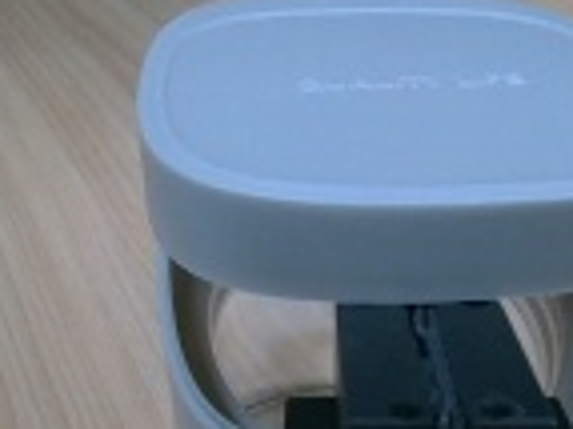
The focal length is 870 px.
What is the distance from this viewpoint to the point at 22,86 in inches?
12.29

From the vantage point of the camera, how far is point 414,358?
88 millimetres

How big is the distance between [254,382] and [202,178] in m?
0.15

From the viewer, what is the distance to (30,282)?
25.6cm

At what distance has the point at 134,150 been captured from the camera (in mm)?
294

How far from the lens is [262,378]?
238 millimetres

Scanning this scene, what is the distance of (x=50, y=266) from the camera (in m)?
0.26

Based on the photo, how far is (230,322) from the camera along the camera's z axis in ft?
0.81

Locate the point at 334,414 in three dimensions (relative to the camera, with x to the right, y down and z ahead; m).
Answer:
(0.005, 0.021, 0.091)

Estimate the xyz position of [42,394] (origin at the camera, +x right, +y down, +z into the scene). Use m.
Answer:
(-0.065, 0.048, 0.232)

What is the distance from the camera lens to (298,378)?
0.24 meters
